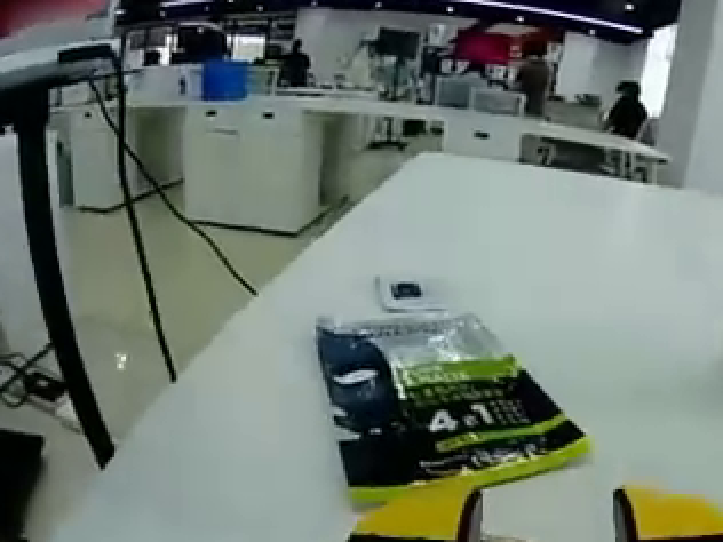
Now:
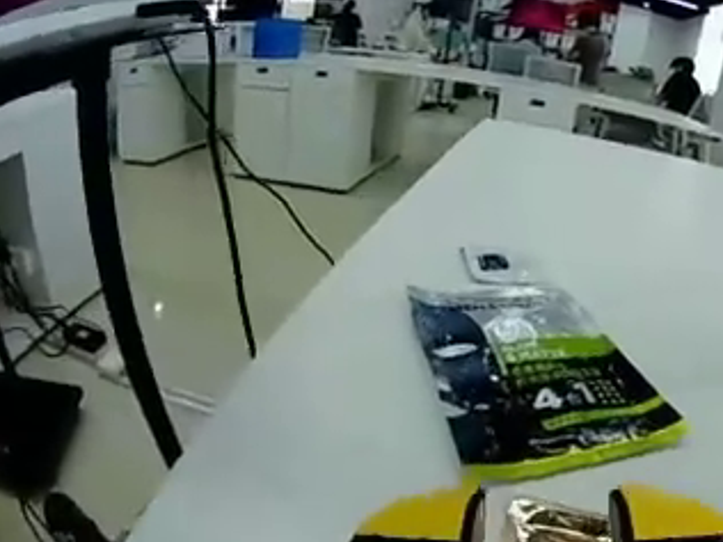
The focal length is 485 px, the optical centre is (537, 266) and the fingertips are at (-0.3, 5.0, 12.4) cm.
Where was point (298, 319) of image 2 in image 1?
[210, 351]
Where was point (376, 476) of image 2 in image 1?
[271, 503]
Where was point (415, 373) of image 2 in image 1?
[314, 401]
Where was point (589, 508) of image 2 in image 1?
[493, 533]
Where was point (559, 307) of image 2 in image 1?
[467, 331]
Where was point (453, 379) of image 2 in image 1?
[350, 404]
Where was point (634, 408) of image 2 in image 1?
[534, 427]
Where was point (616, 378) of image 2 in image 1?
[518, 398]
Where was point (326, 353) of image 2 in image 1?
[231, 382]
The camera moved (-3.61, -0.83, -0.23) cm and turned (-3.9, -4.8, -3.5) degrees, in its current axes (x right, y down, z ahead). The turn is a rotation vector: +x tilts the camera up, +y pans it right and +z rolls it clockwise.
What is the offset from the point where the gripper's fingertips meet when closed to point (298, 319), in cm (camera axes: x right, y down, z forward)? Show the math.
Same point in image 1: (210, 351)
Lens distortion: too large to triangulate
Depth ≈ 25.7 cm
Right of the camera ≈ -13.9 cm
Down from the camera ≈ 3.0 cm
From the fingertips = (right, down, depth) − fingertips = (-13.9, 3.0, 25.7) − (-0.3, 5.0, 12.4) = (-13.6, -2.0, 13.3) cm
Between the fingers? no
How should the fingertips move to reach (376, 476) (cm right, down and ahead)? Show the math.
Same point in image 1: (271, 503)
Lens distortion: too large to triangulate
Depth ≈ 17.4 cm
Right of the camera ≈ -6.5 cm
Down from the camera ≈ 8.4 cm
From the fingertips = (right, down, depth) − fingertips = (-6.5, 8.4, 17.4) − (-0.3, 5.0, 12.4) = (-6.2, 3.4, 5.0) cm
Between the fingers? no
